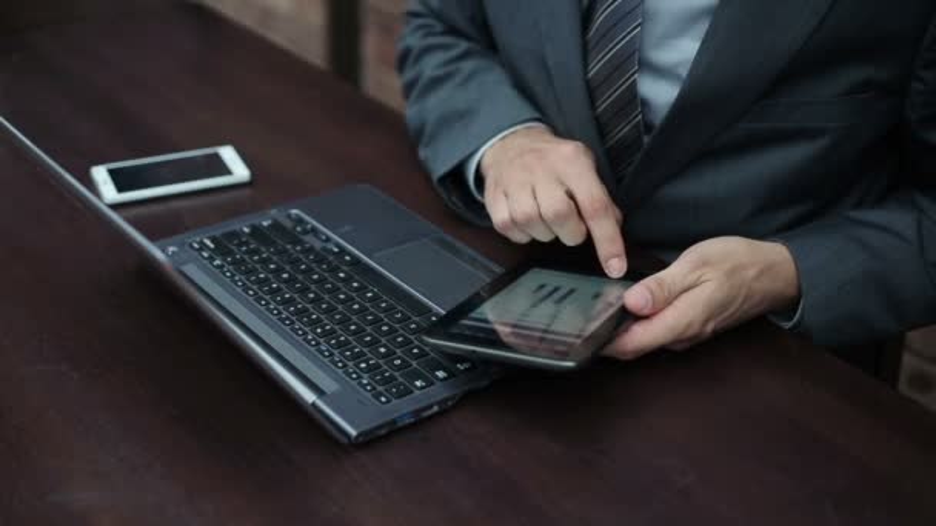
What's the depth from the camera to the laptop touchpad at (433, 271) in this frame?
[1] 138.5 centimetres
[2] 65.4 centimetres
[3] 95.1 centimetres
[1]
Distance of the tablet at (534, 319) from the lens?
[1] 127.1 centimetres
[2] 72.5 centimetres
[1]
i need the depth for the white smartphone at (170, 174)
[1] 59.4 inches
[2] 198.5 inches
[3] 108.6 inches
[1]
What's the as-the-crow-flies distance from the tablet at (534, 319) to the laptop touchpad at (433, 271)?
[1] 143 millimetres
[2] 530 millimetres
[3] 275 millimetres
[1]
